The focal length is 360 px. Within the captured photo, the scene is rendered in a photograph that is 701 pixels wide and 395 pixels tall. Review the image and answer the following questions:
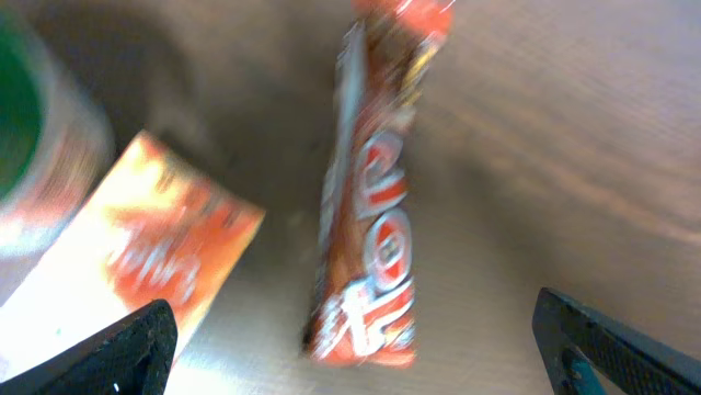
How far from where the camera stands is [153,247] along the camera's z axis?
4.74 inches

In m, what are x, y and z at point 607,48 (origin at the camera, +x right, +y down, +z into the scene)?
(0.187, -0.106, 0.253)

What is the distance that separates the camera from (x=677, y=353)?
0.203 feet

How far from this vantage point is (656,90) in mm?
267

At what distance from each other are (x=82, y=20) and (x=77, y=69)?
0.02 m

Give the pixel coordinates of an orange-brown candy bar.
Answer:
(367, 219)

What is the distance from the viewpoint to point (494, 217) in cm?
20.4

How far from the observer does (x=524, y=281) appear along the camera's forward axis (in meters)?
0.21

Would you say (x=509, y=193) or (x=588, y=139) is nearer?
(x=509, y=193)

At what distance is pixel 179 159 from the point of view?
0.15 meters

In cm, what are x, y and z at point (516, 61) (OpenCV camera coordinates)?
(10.7, -8.4, 22.3)

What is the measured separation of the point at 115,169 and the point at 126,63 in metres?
0.06

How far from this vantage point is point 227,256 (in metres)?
0.13

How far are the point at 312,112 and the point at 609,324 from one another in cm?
14.1

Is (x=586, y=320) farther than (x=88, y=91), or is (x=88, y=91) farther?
(x=88, y=91)

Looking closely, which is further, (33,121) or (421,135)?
(421,135)

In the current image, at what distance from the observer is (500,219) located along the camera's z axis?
0.672 ft

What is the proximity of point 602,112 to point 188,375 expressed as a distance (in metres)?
0.29

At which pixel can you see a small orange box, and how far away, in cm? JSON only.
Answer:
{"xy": [144, 263], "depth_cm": 11.9}
